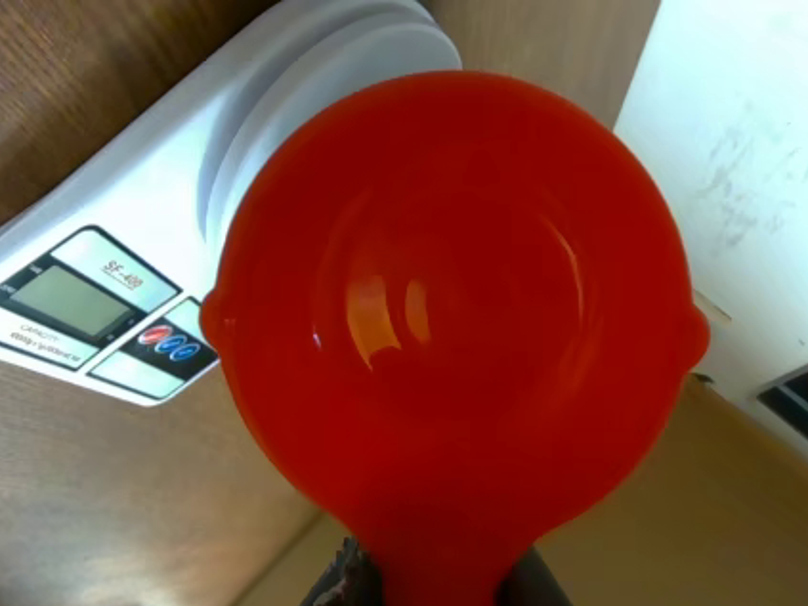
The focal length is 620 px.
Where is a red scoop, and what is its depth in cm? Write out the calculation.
Position in the image: (457, 331)
Edges: (342, 102), (566, 520)
Apparent span = sqrt((566 - 342)^2 + (520 - 102)^2) = 474 px
Actual span: about 6.7 cm
Distance from the camera = focal length * actual span / apparent span = 620 * 6.7 / 474 = 8.8 cm
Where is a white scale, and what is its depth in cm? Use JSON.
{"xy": [71, 295], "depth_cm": 22.2}
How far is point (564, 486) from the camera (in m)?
0.09
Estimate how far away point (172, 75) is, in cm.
21.4
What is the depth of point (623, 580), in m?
0.98
